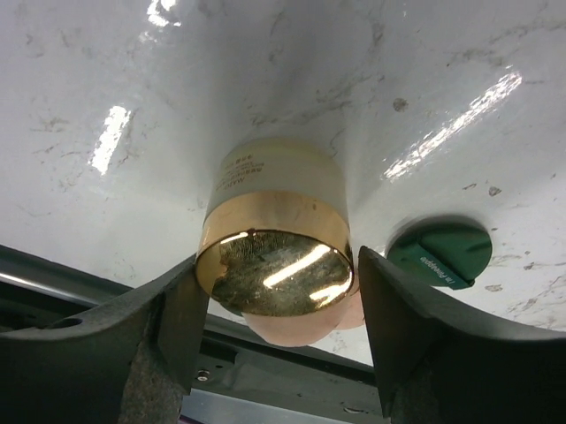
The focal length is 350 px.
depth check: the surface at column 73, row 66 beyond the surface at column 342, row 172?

no

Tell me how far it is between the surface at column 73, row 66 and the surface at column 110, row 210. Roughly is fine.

0.07 metres

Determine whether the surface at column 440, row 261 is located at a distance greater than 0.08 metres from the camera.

yes

